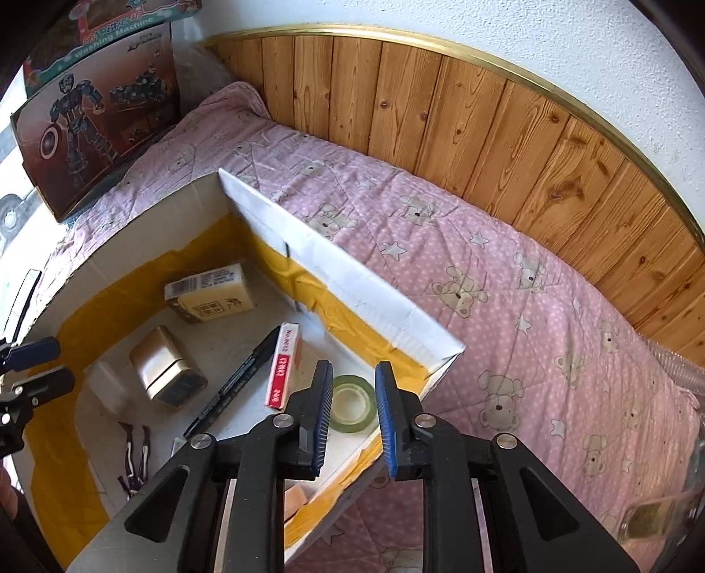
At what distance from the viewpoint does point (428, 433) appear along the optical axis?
0.072 metres

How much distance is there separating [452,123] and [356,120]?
0.170 m

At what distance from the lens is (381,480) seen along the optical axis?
185 mm

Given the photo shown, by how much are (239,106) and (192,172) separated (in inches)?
8.38

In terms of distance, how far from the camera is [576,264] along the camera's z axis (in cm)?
32.4

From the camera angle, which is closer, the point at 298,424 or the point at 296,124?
the point at 298,424

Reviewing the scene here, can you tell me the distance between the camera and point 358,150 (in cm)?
43.9

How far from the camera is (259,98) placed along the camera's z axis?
0.442 metres

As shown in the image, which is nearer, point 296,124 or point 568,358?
point 568,358

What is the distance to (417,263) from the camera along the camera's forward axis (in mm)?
305

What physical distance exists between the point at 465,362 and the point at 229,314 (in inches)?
9.36

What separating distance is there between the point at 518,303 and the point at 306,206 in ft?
0.983

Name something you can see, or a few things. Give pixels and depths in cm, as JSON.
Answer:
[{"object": "tape", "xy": [353, 403], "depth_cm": 21.4}, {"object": "box", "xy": [353, 282], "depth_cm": 15.4}]

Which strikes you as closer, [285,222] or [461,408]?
[285,222]

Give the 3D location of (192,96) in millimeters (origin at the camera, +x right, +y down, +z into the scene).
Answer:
(-397, -502, 443)

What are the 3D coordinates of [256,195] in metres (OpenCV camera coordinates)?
(-0.065, -0.070, 0.165)

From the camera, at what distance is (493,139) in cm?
28.9

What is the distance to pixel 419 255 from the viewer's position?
1.026 feet
